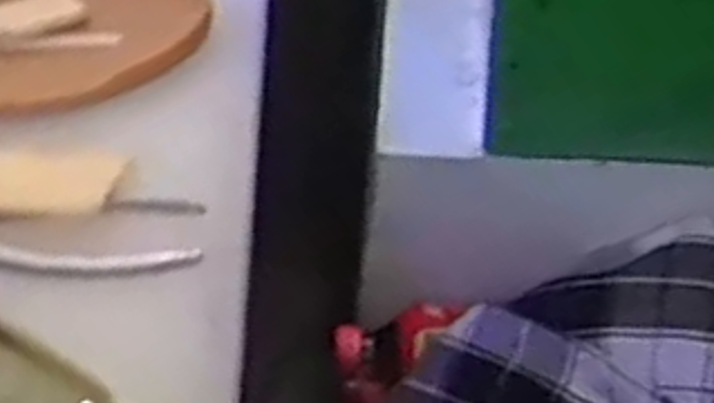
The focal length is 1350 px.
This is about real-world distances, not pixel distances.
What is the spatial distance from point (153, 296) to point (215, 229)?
0.05 metres

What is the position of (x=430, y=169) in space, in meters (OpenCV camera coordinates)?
(0.044, -0.020, 0.819)

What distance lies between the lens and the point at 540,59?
735mm

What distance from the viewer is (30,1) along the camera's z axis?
0.73 m

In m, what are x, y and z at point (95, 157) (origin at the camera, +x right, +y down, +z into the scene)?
(-0.132, -0.022, 0.673)

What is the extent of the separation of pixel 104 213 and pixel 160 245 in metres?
0.03

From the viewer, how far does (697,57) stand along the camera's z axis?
2.364ft

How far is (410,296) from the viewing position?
2.889 ft

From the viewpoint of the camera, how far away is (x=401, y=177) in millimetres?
831

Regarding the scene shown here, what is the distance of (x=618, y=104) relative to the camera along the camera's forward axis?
0.76m

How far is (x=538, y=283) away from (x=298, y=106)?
72.3 cm

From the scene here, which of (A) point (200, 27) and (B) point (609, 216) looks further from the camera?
(B) point (609, 216)

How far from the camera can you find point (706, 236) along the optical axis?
2.658 ft

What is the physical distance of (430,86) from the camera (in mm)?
823

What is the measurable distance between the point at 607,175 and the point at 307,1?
0.75 m

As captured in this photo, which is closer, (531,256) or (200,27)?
(200,27)

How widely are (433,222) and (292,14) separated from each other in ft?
2.32

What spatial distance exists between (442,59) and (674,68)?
0.15 meters

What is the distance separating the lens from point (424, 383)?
82.5 cm

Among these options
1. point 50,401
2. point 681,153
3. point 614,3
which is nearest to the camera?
point 50,401

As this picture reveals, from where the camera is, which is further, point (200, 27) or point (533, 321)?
point (533, 321)

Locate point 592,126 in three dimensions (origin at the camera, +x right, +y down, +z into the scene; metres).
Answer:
(0.132, -0.043, 0.778)

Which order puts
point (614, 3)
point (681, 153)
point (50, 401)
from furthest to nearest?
point (681, 153)
point (614, 3)
point (50, 401)
